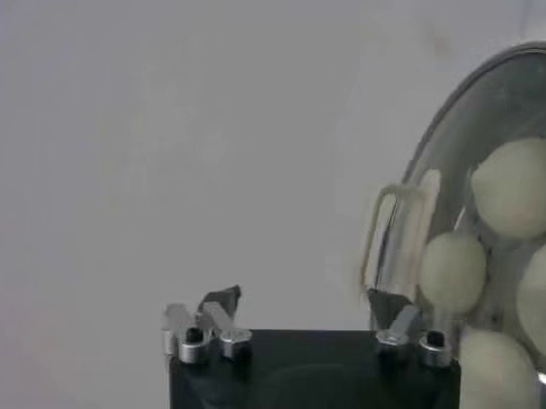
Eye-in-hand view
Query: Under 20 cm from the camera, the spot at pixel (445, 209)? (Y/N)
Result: N
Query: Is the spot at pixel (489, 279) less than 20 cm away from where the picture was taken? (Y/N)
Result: N
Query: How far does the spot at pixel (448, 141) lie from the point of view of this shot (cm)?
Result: 33.4 cm
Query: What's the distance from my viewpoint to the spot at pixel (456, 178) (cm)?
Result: 34.7 cm
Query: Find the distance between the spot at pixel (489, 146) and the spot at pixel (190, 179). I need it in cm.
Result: 44.0 cm
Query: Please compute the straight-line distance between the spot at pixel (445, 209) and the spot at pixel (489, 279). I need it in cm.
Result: 7.8 cm
